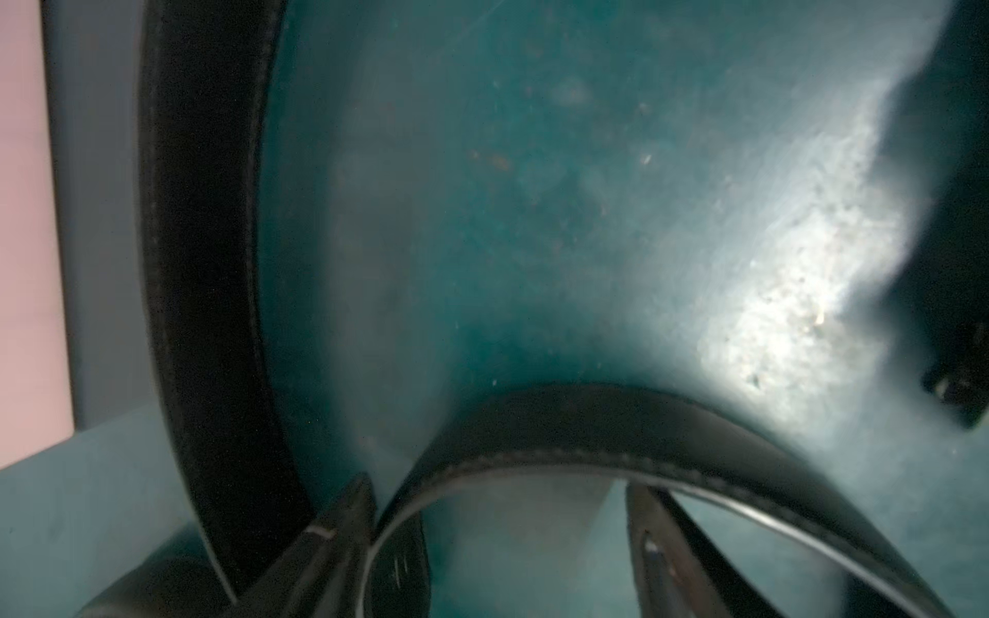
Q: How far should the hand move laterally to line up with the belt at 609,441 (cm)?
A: right: 2.6
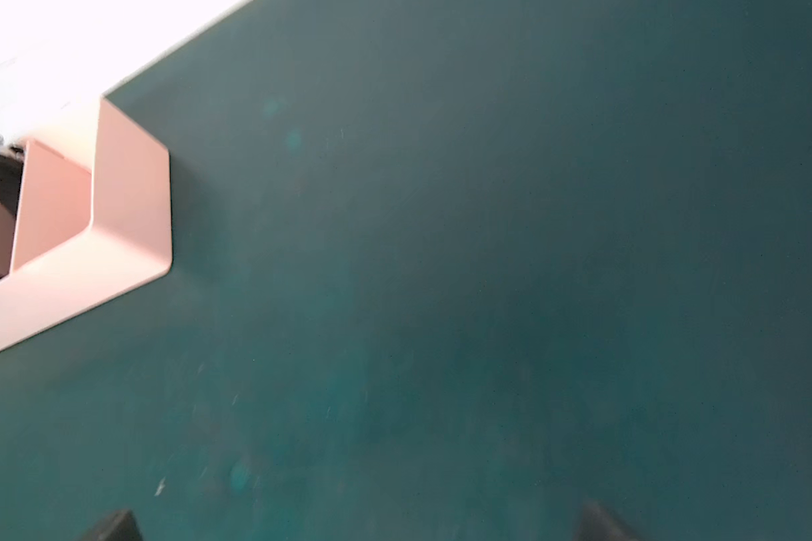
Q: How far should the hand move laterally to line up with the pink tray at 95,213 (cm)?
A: left: 16.7
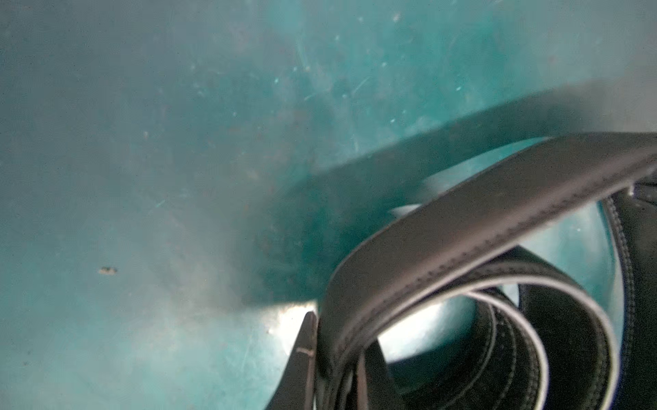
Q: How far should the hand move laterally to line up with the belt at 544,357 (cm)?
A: right: 9.0
